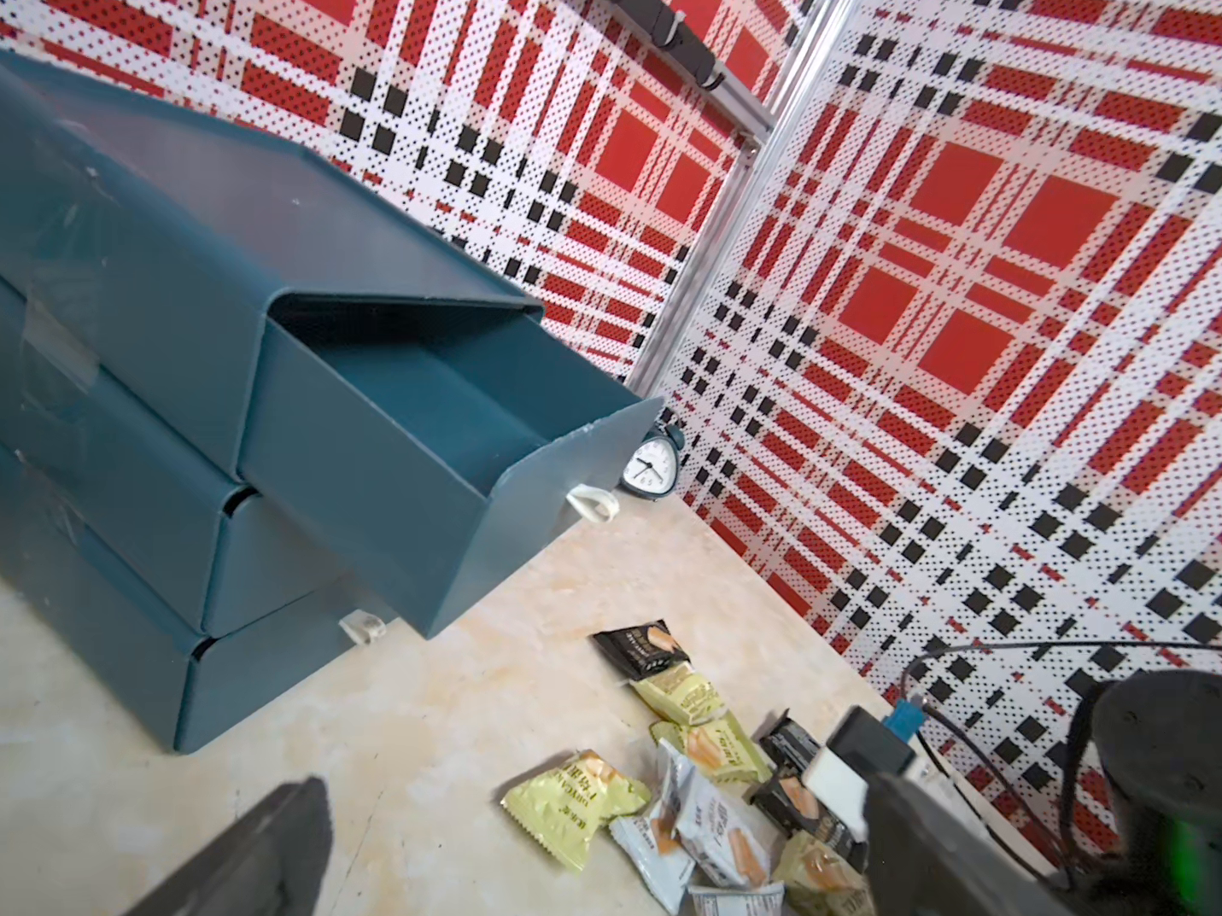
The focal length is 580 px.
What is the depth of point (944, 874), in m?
0.075
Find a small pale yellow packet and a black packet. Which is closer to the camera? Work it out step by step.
Small pale yellow packet: at (579, 795), depth ≈ 33.2 cm
Black packet: at (642, 649), depth ≈ 48.3 cm
Depths: 33.2 < 48.3
Closer to the camera: small pale yellow packet
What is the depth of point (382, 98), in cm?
53.3
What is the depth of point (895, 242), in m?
0.708
